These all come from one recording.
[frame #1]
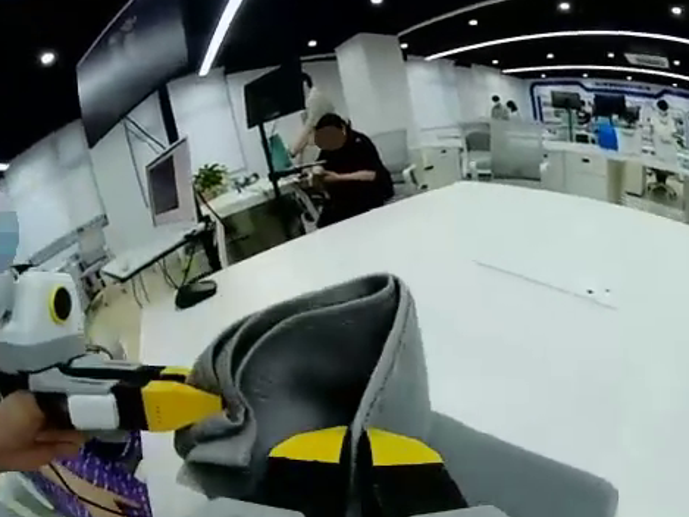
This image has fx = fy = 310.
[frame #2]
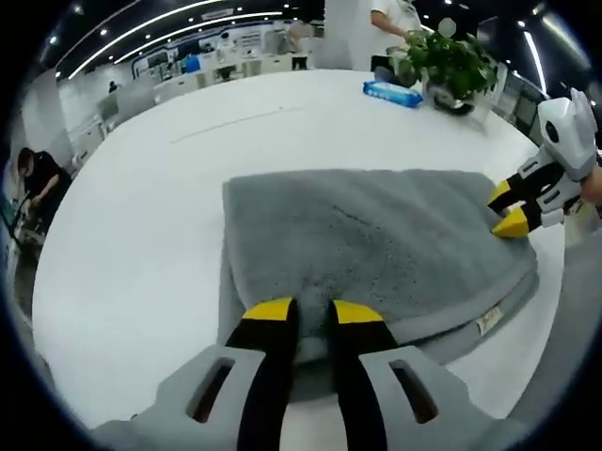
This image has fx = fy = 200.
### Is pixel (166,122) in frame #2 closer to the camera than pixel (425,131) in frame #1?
Yes.

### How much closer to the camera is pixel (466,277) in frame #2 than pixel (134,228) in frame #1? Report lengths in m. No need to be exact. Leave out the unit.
3.3

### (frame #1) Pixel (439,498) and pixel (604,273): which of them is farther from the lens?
pixel (604,273)

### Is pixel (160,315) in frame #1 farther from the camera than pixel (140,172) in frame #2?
Yes.

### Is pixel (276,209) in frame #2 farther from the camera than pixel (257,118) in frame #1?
No.

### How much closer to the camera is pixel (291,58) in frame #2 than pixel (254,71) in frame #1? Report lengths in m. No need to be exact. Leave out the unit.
1.8

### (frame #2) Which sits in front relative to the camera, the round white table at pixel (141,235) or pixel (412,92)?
round white table at pixel (141,235)

